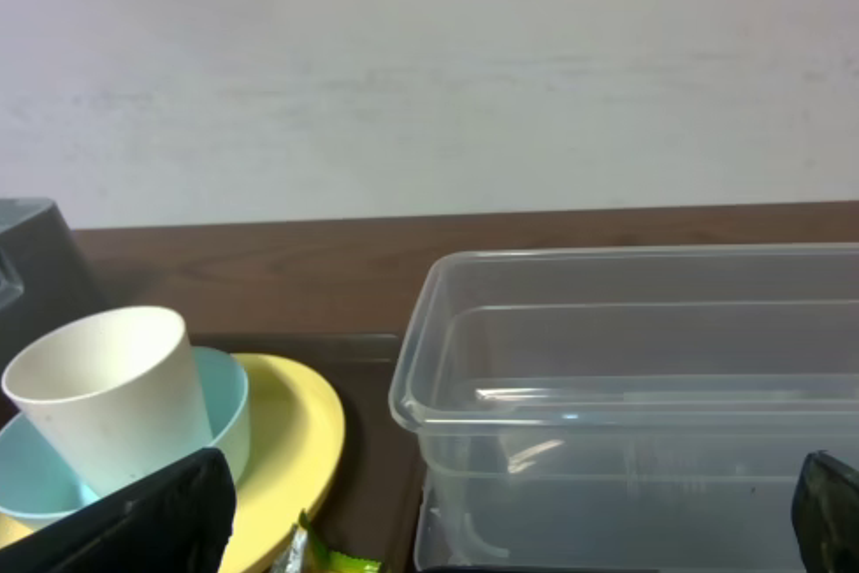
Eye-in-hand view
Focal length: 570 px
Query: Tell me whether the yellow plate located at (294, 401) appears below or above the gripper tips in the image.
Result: above
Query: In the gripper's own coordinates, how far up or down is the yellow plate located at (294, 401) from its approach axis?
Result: down: 135 mm
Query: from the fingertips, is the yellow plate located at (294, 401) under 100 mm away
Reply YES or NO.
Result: NO
